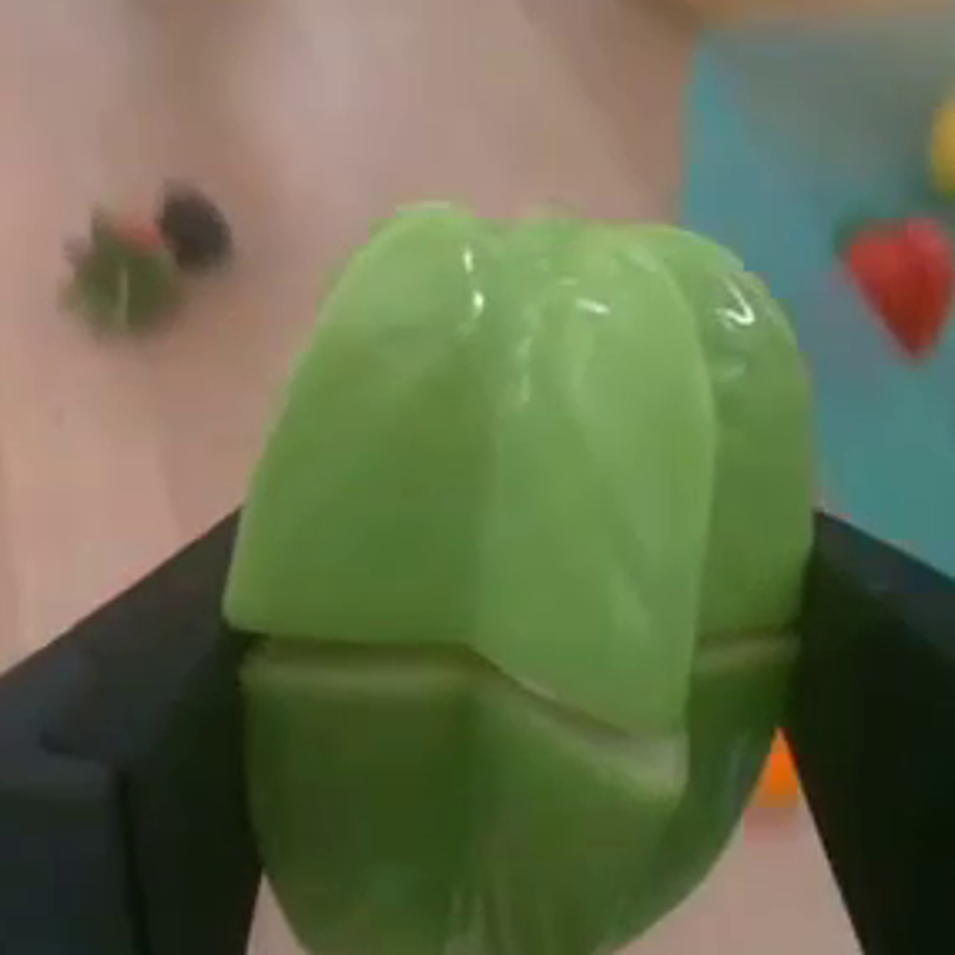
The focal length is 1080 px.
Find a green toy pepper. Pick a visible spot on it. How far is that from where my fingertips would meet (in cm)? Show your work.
Where the fingertips would meet: pixel (525, 566), depth ≈ 10.9 cm
Green toy pepper: pixel (521, 594), depth ≈ 7.8 cm
Forward = object depth - fingertip depth = 7.8 - 10.9 = -3.1 cm
Right of the fingertips ≈ -0.3 cm
Down from the fingertips ≈ -0.3 cm
Distance = √(forward² + right² + down²) = √((-3.1)² + (-0.3)² + (-0.3)²) = 3.1 cm
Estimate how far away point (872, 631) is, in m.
0.081
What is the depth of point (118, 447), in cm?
33.4
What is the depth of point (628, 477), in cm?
7.8
